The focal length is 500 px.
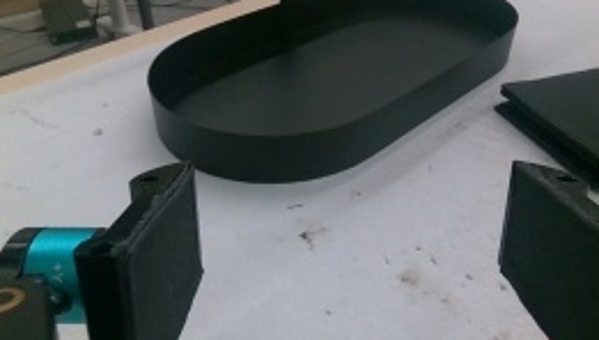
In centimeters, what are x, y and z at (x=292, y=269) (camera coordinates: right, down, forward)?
(-0.3, 4.3, 21.4)

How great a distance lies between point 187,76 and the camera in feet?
1.139

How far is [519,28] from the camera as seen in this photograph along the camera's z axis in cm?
43.2

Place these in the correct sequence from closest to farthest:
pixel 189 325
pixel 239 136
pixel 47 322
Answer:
pixel 47 322, pixel 189 325, pixel 239 136

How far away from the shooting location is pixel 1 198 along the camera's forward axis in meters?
0.257

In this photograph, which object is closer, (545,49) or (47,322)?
(47,322)

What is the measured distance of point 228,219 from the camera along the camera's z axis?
0.789 feet

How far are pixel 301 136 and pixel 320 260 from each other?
0.063 metres

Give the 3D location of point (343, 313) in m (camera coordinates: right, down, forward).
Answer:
(0.017, 0.057, 0.195)

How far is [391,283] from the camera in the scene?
20.7 cm

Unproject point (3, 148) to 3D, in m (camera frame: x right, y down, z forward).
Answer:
(-0.175, -0.013, 0.295)

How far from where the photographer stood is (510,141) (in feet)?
0.955

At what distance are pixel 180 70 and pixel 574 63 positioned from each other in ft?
0.956

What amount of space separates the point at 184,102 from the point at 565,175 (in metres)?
0.275

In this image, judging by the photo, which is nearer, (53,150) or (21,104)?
(53,150)

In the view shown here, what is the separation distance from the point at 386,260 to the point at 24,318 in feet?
0.563

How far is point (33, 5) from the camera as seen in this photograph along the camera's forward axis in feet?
7.305

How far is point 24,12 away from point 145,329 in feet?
8.409

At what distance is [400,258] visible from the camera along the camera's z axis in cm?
21.8

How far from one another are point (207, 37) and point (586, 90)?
250mm

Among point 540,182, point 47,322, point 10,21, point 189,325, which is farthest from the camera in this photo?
point 10,21

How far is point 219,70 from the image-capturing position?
36.4 cm

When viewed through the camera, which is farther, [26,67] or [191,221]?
[26,67]
